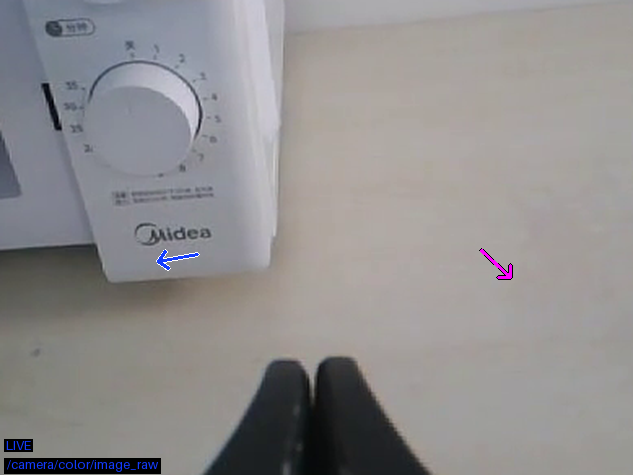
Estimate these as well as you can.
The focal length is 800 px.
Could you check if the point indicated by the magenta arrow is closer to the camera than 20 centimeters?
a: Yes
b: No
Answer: b: No
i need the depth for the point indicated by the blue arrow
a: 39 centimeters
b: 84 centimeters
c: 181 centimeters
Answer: a: 39 centimeters
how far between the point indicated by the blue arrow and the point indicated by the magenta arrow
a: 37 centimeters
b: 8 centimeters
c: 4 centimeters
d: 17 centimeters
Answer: d: 17 centimeters
